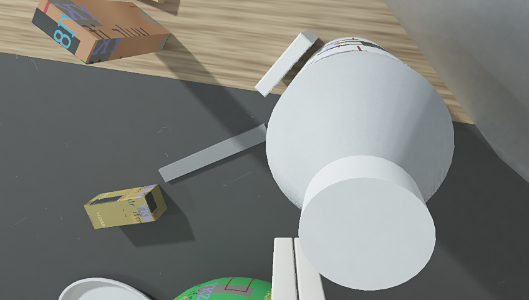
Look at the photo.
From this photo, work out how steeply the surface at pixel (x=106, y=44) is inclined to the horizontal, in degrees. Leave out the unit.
90
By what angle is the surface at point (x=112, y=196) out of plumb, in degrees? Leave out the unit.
0
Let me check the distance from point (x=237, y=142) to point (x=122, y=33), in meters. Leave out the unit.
0.116
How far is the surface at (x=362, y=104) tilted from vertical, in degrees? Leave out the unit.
30
